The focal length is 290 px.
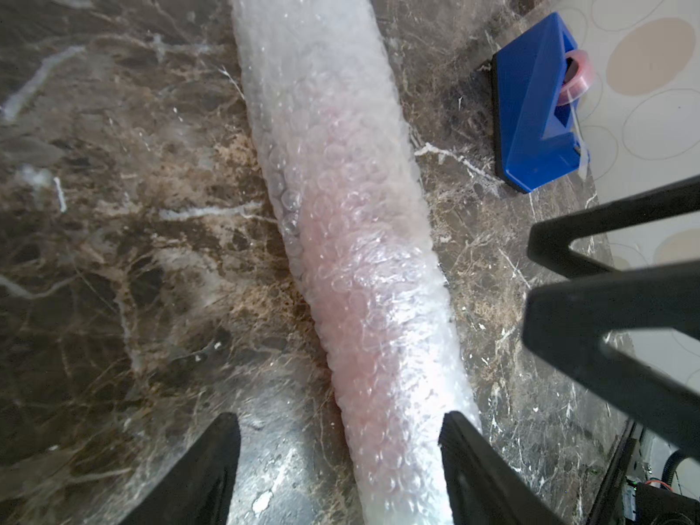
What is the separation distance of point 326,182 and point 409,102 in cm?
15.9

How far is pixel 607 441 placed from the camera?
0.406 metres

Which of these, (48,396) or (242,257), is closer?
(48,396)

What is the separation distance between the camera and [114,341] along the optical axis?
0.356 feet

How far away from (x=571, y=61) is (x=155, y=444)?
43.8 centimetres

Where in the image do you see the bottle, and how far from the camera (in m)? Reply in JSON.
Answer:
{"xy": [344, 254], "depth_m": 0.127}

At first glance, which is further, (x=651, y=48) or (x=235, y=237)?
(x=651, y=48)

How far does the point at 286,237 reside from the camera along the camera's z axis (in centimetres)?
13.6

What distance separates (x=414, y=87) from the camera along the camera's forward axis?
0.826 feet

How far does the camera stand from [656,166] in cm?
54.2

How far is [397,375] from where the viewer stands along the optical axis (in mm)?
125

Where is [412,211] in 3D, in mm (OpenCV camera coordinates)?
(29, -22, 139)

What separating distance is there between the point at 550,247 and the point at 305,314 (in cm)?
11.9

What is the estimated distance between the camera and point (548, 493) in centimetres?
29.2

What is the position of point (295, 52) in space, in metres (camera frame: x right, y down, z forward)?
(-0.025, -0.089, 0.131)

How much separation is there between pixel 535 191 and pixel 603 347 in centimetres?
37.2

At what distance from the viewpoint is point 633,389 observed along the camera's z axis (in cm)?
6.6
